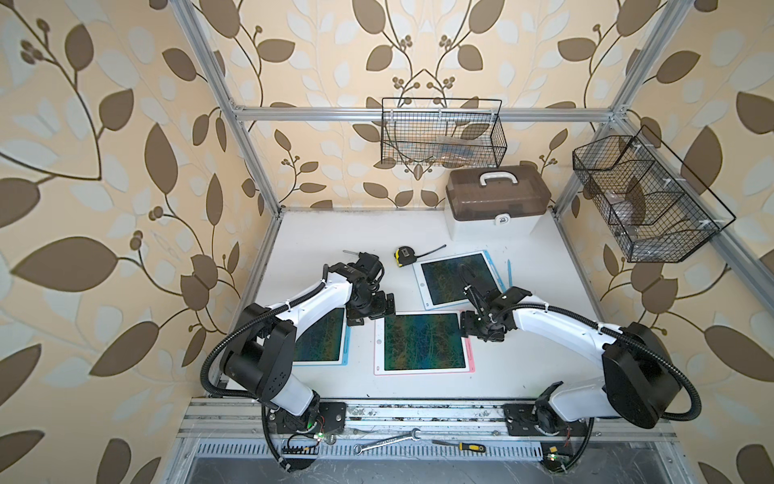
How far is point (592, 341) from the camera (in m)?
0.47
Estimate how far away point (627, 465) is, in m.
0.70
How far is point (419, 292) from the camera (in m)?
0.99
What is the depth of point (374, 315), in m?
0.78
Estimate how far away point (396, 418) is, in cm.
77.2
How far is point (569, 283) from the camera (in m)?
1.02
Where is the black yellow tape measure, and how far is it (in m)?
(404, 256), 1.047 m
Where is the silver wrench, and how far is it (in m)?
(358, 449), 0.722 m
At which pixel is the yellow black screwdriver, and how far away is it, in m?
(469, 447), 0.713 m
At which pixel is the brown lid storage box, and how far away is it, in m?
(482, 207), 1.088 m
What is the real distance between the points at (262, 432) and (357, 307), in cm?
38.7
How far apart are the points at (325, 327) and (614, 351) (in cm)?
73.1
